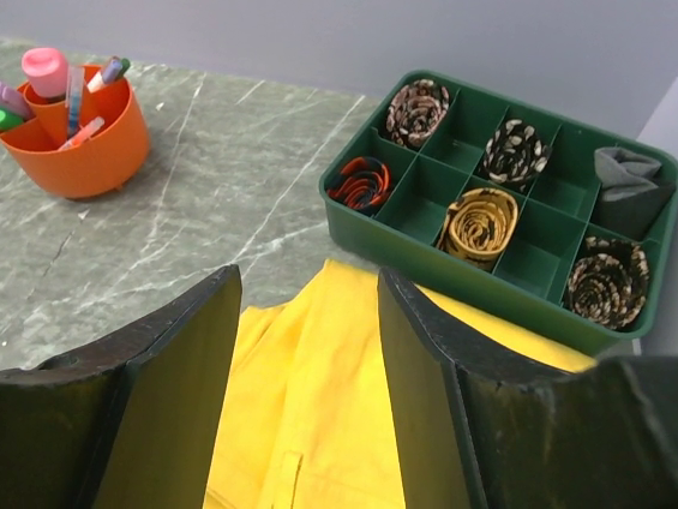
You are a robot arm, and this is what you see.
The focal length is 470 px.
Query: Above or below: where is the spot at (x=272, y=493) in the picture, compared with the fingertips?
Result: Below.
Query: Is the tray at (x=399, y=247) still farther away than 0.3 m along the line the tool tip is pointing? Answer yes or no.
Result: No.
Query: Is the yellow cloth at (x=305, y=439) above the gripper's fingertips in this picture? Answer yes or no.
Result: No.
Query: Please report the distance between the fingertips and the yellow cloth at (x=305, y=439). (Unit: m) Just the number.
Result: 0.263
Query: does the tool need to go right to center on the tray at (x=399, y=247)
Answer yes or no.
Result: Yes.
